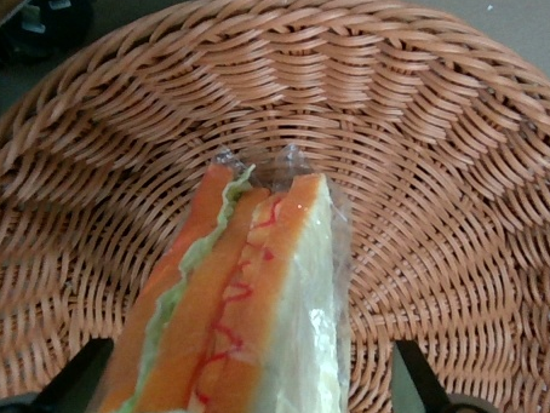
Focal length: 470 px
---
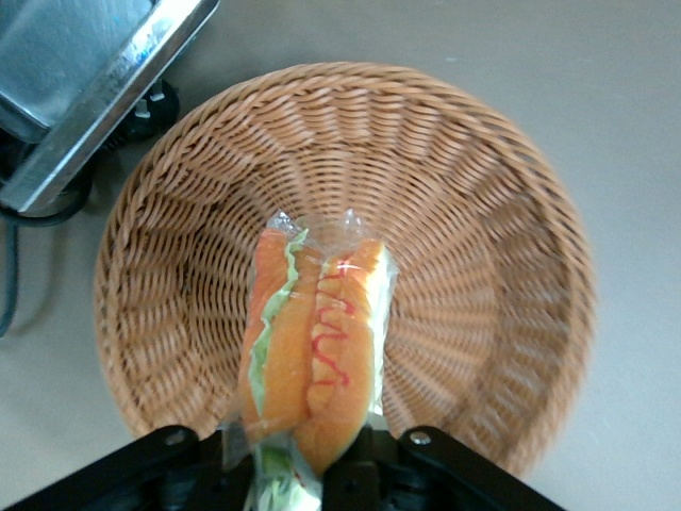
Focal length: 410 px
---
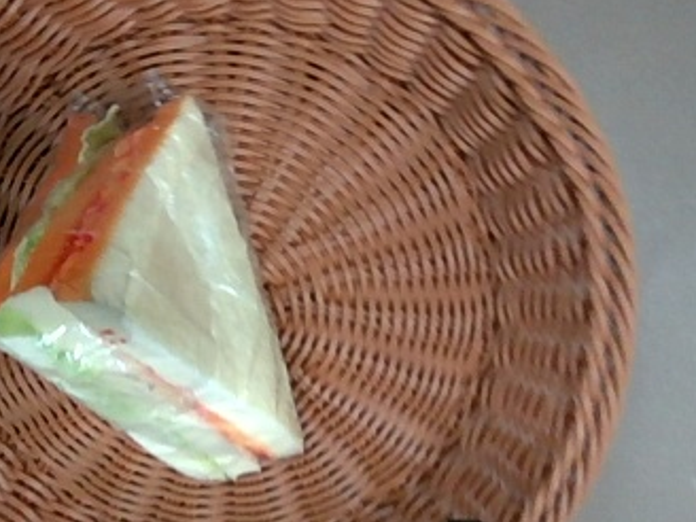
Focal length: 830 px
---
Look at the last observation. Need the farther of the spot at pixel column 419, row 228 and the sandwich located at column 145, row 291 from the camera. Given the spot at pixel column 419, row 228 and the sandwich located at column 145, row 291, the farther one from the lens is the spot at pixel column 419, row 228.
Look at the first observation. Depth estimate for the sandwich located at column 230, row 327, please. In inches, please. The sandwich located at column 230, row 327 has a depth from the camera of 4.7 inches.
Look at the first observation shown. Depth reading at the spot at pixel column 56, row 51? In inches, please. The distance between the lens and the spot at pixel column 56, row 51 is 8.3 inches.
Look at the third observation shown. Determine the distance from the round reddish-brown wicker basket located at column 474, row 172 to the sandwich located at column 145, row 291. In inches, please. A straight line from the round reddish-brown wicker basket located at column 474, row 172 to the sandwich located at column 145, row 291 would be 5.9 inches long.
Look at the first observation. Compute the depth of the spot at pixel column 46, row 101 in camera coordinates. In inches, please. The spot at pixel column 46, row 101 has a depth from the camera of 6.7 inches.
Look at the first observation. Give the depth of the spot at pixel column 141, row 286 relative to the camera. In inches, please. The spot at pixel column 141, row 286 lies at roughly 8.6 inches from the camera.
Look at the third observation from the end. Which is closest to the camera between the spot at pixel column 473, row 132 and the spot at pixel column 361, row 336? Comparing how far the spot at pixel column 473, row 132 and the spot at pixel column 361, row 336 are from the camera, the nearer is the spot at pixel column 473, row 132.
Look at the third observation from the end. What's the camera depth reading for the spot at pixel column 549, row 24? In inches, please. The z-distance from the camera to the spot at pixel column 549, row 24 is 8.4 inches.
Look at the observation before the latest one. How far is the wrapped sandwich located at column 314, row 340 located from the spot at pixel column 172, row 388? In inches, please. Between the wrapped sandwich located at column 314, row 340 and the spot at pixel column 172, row 388, the distance is 7.8 inches.
